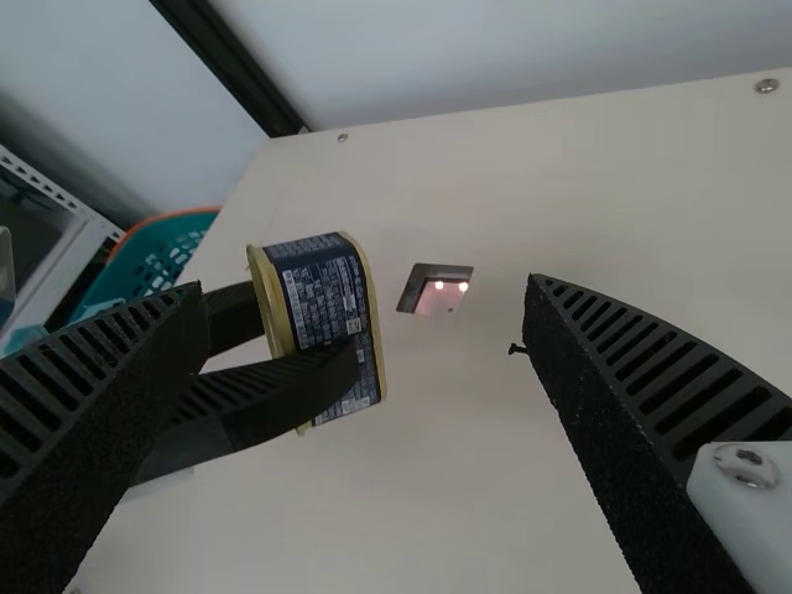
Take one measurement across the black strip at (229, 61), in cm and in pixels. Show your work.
True span ≈ 5.3 cm
Opposite edges: (215, 74), (245, 48)
Span in the image = √((245 − 215)² + (74 − 48)²) = 40 px
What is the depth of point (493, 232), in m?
0.428
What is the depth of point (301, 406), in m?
0.206
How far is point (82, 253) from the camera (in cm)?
121.1
